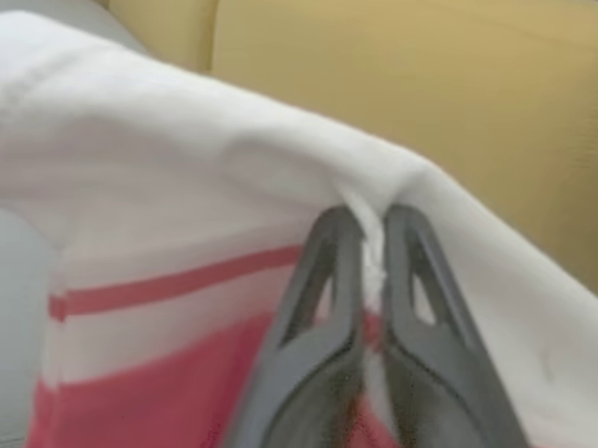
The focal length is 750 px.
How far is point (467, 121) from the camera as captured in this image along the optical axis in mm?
801

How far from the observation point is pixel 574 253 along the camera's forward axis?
2.293ft

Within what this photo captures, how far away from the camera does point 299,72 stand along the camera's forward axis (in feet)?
3.991

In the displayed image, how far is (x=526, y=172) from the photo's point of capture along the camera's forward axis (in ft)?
2.353

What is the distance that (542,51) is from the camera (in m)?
0.724

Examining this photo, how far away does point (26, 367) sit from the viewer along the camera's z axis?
633 millimetres

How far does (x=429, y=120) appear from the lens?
0.866 metres

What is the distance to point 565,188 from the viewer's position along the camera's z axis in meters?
0.689

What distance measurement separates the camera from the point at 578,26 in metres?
0.728

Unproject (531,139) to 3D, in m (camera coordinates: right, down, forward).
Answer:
(0.229, -0.082, 0.714)

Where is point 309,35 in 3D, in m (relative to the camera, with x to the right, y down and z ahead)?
(0.019, -0.298, 1.170)

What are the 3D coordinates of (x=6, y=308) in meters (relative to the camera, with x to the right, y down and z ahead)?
(-0.257, 0.074, 0.697)
